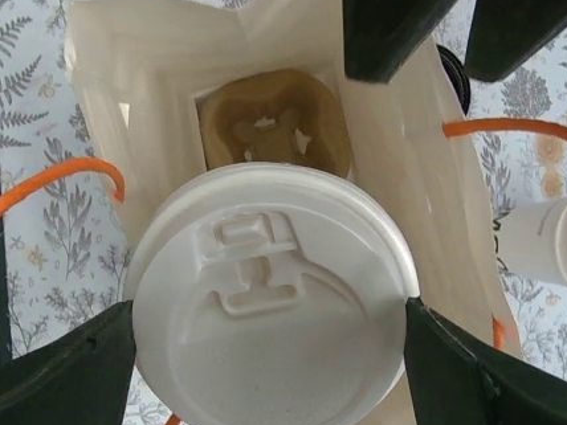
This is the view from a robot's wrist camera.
Determine the additional camera distance of the spot at pixel (x=49, y=134) over the spot at pixel (x=302, y=310). A rough figure will do. Reply in plain English.
10 inches behind.
In this picture, how far from the camera is the spot at pixel (x=285, y=249)? A rough figure will do. Reply in plain English.
Roughly 5 inches from the viewpoint.
How far is the spot at pixel (x=341, y=377) from where the picture was taken? A rough figure will do. Reply in plain English.
6 inches from the camera.
Which lies at a shorter distance from the camera: the spot at pixel (x=89, y=196) or the spot at pixel (x=194, y=423)? Reply in plain English.
Pretty sure it's the spot at pixel (x=194, y=423).
What's the length of the vector from the spot at pixel (x=49, y=134) to the spot at pixel (x=292, y=318)? A rough figure will do. Reply in plain English.
Just about 13 inches.
